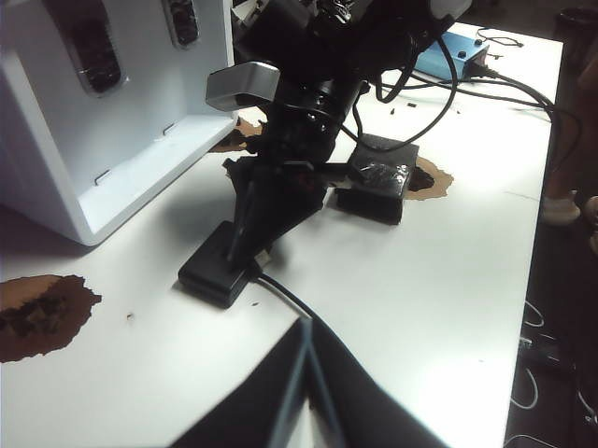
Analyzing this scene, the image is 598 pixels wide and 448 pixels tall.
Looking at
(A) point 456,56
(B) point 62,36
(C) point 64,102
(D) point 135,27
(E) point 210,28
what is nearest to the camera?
(B) point 62,36

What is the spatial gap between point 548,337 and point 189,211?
1.099 m

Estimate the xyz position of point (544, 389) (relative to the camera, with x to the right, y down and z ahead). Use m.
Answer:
(0.578, 0.401, 1.039)

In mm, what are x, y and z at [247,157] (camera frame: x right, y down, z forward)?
(-51, -58, 360)

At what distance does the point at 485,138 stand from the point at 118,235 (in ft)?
1.456

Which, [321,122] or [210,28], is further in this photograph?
[210,28]

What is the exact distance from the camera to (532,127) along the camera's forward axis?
562mm

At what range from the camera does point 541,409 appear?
3.299ft

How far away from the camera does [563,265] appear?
135.5 cm

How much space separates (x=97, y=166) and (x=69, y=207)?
0.260ft

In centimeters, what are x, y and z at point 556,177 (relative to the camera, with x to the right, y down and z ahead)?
(85.1, -16.3, 145.6)

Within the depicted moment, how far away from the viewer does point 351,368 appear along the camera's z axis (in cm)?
7.7

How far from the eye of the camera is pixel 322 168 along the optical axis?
32.3 centimetres

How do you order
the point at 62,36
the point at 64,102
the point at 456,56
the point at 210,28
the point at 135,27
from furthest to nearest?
1. the point at 456,56
2. the point at 210,28
3. the point at 135,27
4. the point at 64,102
5. the point at 62,36

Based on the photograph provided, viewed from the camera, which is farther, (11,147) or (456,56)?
(456,56)

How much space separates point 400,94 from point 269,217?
36.4 centimetres

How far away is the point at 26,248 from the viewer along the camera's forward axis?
15.27 inches

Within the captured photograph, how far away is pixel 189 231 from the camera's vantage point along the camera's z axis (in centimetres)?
40.6

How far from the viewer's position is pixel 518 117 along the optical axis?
0.578 m

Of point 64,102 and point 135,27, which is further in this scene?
point 135,27

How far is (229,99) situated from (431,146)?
0.298 meters

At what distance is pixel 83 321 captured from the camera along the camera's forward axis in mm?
337

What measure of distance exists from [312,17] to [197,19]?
0.545ft
